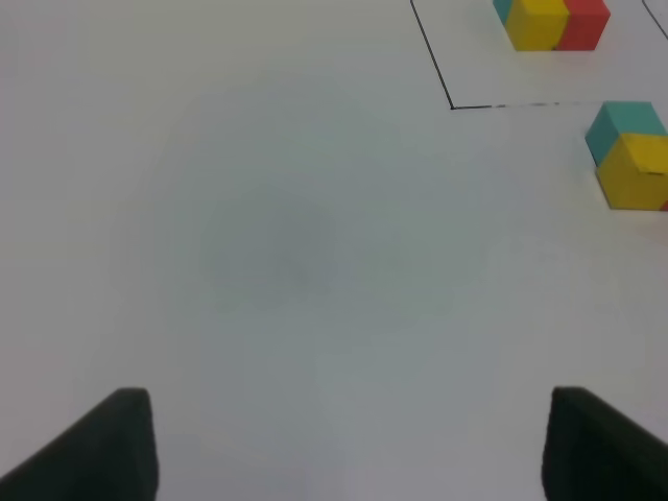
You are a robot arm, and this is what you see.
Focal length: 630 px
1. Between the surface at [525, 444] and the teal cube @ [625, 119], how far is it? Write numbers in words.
Twenty-six centimetres.
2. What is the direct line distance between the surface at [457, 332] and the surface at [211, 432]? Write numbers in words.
Sixteen centimetres.
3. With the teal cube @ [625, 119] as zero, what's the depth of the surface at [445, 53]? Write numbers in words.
Nine centimetres.
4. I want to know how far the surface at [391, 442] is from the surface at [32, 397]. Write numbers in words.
Twenty centimetres.
